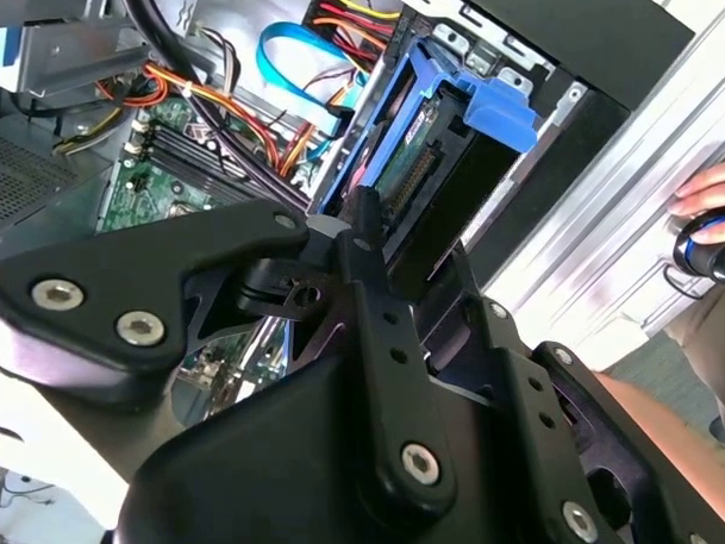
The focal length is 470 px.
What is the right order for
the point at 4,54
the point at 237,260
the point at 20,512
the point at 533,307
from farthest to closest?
the point at 20,512, the point at 533,307, the point at 4,54, the point at 237,260

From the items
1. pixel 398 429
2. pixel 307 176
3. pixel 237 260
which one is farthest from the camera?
pixel 307 176

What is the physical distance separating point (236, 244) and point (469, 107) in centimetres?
6.8

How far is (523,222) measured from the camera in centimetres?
22.9

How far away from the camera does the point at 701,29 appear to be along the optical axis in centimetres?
33.5

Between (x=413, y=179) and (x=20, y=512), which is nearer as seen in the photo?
(x=413, y=179)

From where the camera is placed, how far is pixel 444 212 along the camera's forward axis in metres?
0.132

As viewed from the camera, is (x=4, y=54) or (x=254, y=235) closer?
(x=254, y=235)

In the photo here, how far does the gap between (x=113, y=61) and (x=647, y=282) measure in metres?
0.470

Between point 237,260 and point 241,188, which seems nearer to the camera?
point 237,260

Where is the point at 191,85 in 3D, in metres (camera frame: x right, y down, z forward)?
(-0.101, -0.110, 0.275)

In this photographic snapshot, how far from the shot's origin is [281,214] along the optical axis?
0.113 m

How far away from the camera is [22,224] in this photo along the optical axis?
308mm

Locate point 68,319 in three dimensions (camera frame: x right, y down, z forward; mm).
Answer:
(-41, 7, 65)

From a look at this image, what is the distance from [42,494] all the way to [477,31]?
2493 mm

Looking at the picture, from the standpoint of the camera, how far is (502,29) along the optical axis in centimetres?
18.9

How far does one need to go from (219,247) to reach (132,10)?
21.5 centimetres

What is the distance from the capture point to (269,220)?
108 mm

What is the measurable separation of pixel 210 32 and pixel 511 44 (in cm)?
21.6

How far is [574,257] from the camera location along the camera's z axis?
431 millimetres

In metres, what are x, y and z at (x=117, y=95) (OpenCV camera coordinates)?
(-0.173, -0.124, 0.328)

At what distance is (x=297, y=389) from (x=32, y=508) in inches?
102.98

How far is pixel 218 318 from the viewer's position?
0.103 meters
